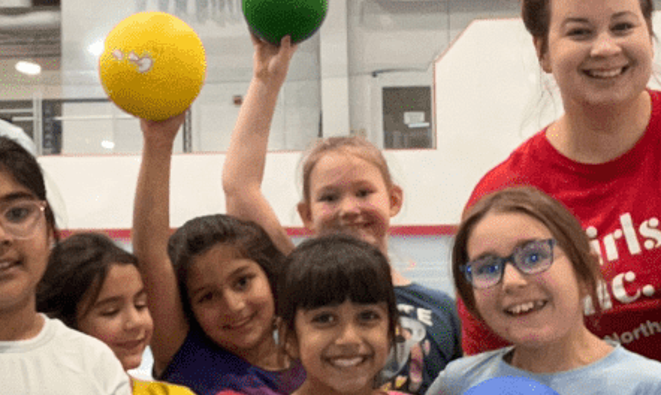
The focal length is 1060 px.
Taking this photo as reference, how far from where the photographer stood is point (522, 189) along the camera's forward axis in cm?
216

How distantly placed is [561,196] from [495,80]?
14.2m

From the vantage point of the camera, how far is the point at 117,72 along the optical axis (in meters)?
2.49

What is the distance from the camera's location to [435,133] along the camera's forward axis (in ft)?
55.4

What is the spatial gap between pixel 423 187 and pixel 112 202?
192 inches

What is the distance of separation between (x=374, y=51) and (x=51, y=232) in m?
17.0

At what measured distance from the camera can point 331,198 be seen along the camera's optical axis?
2.66 metres

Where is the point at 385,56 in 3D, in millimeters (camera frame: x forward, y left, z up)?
(18767, -905, 2409)

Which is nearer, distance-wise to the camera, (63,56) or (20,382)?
(20,382)

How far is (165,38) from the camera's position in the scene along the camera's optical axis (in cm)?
251

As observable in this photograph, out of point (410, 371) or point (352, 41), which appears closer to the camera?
point (410, 371)

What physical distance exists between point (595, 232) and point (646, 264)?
121mm

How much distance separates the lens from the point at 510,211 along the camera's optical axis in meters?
2.11

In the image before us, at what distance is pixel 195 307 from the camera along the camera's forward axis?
2496mm

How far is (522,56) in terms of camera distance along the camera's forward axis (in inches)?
632

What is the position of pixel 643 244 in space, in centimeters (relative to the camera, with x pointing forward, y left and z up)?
(234, -65, -10)

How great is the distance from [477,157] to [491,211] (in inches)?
579

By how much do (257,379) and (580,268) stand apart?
778 millimetres

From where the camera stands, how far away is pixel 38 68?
1851cm

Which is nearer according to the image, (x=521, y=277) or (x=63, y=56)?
(x=521, y=277)

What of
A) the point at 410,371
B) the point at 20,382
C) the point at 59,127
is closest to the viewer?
the point at 20,382

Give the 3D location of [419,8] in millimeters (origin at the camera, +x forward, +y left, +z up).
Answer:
(18969, -1493, 3237)

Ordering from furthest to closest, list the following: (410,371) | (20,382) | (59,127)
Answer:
(59,127)
(410,371)
(20,382)
